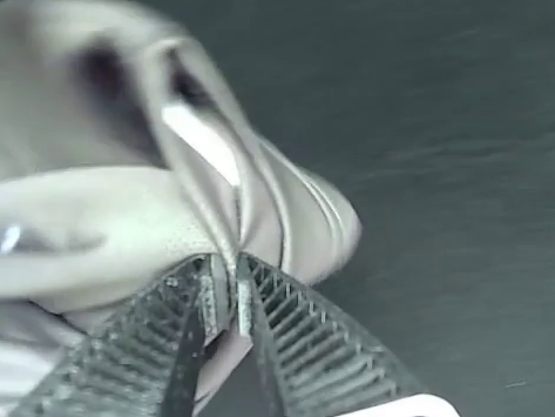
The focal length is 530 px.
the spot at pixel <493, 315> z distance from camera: 240mm
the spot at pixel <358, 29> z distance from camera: 220mm
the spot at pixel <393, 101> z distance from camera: 225mm
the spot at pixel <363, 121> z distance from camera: 228mm
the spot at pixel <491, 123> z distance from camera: 225mm
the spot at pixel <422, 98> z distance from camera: 224mm
